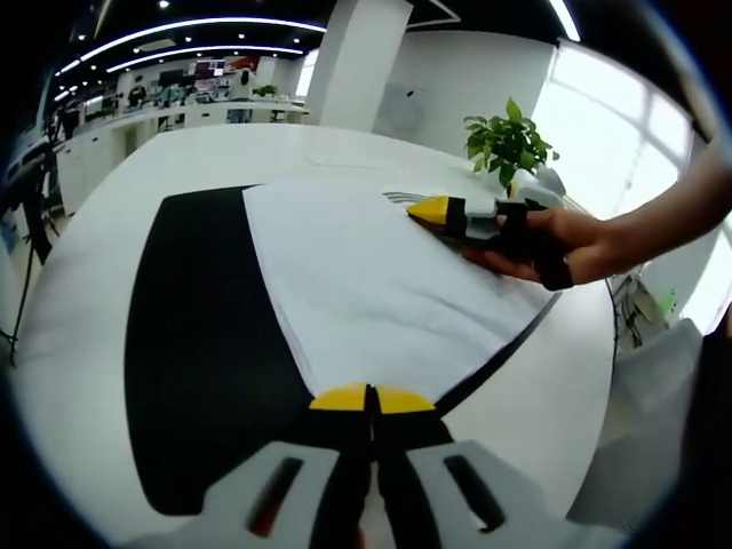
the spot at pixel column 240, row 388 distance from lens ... 103mm
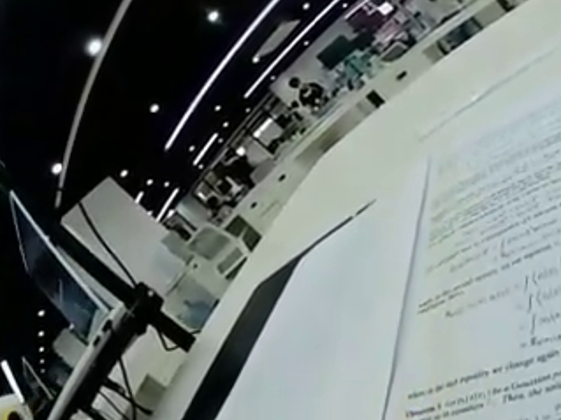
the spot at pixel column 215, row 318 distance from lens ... 577mm
